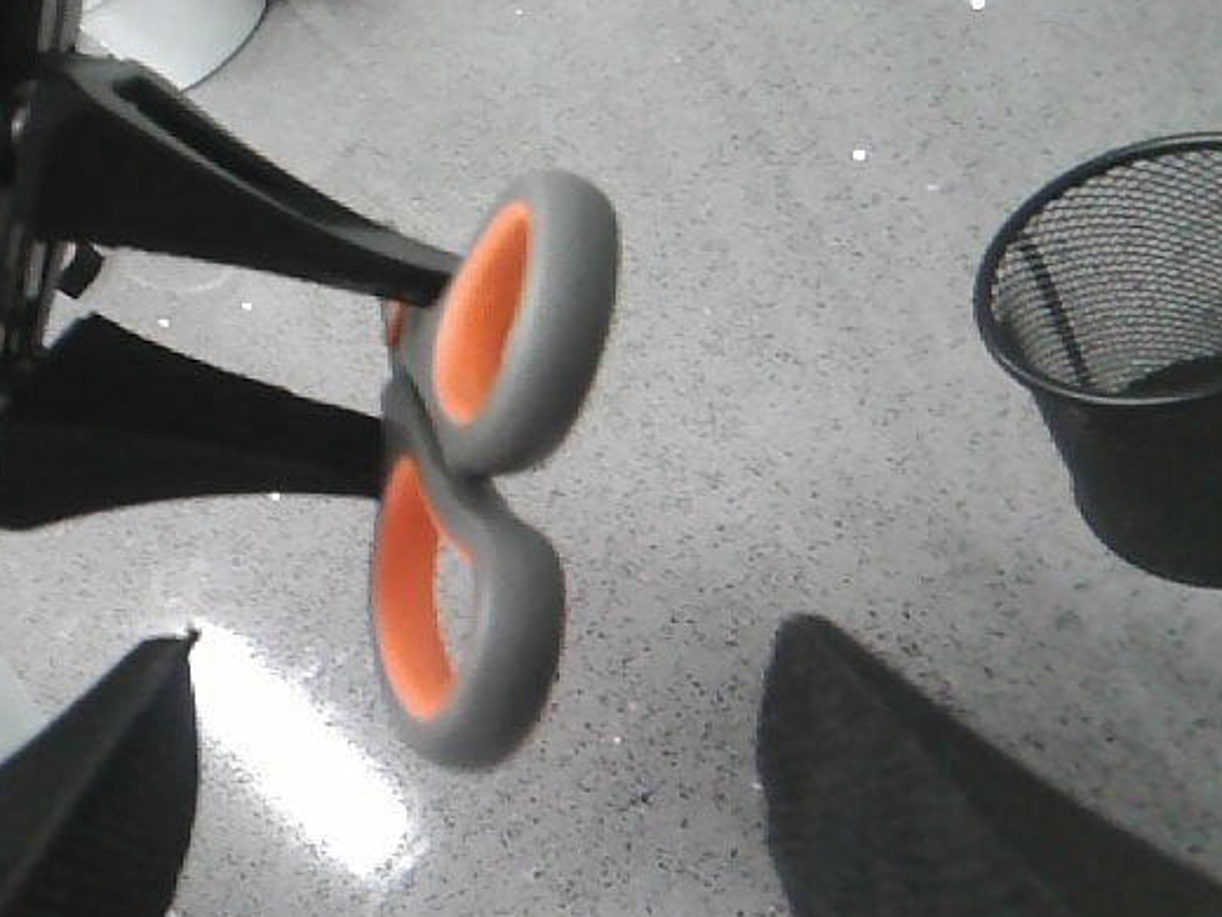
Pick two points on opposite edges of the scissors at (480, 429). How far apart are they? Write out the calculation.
Physical size ≈ 7.4 cm
Endpoints: (430, 757), (519, 180)
Size in pixels = √((519 − 430)² + (757 − 180)²) = 584 px
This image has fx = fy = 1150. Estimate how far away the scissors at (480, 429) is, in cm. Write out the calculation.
Distance from the camera = focal length × physical size / size in pixels = 1150 × 7.4 / 584 = 14.6 cm
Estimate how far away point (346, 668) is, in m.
0.51
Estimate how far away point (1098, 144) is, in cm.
44.6
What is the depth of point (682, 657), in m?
0.41
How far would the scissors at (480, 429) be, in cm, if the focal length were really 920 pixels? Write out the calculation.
Distance from the camera = focal length × physical size / size in pixels = 920 × 7.4 / 584 = 11.7 cm
